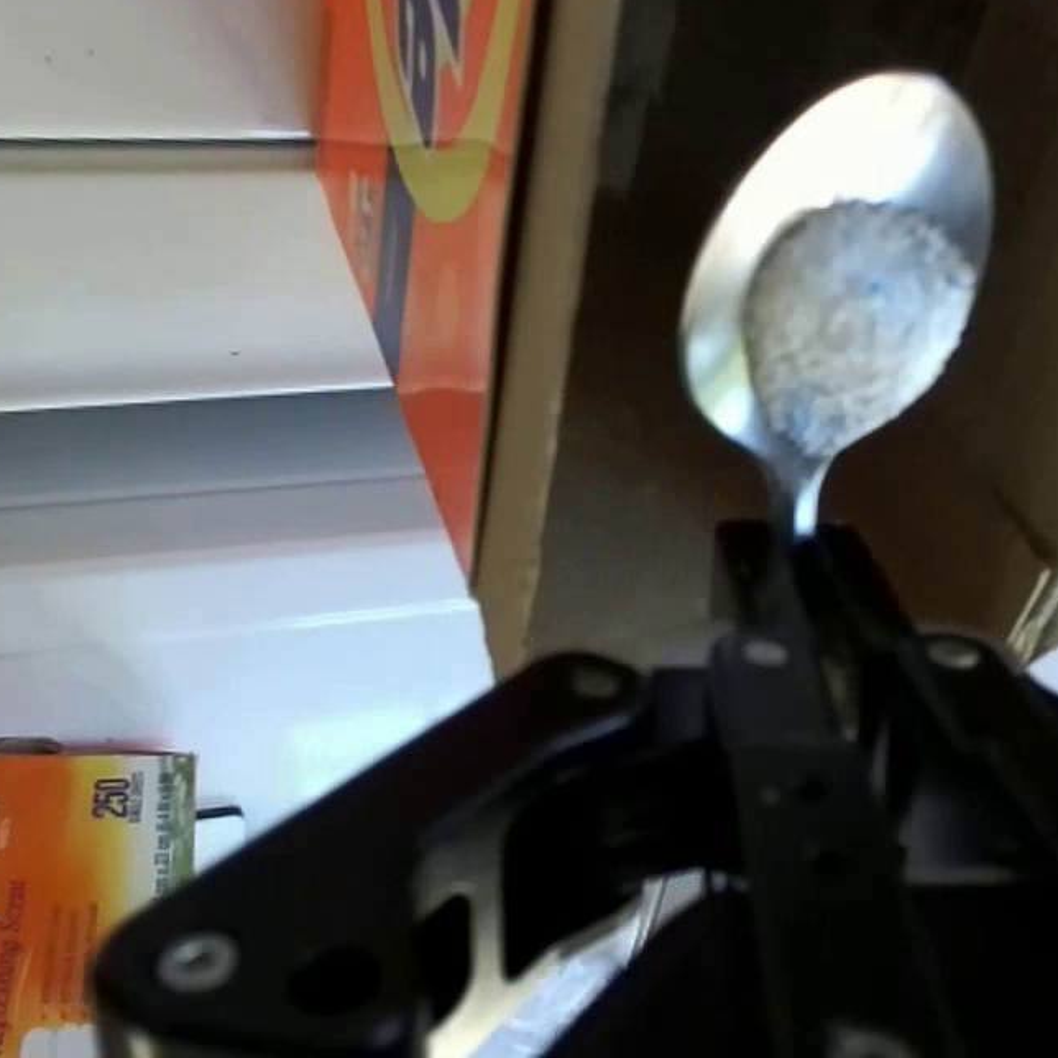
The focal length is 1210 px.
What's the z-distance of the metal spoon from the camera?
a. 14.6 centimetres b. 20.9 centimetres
a
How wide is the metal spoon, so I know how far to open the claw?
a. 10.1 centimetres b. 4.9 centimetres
b
